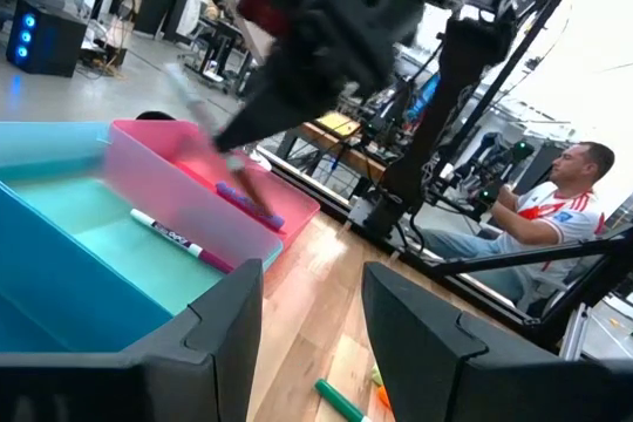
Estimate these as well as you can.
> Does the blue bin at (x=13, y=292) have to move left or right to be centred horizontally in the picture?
right
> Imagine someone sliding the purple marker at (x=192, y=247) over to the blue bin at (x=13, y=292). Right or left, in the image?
left
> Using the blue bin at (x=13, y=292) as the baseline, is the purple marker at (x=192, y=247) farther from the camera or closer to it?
farther
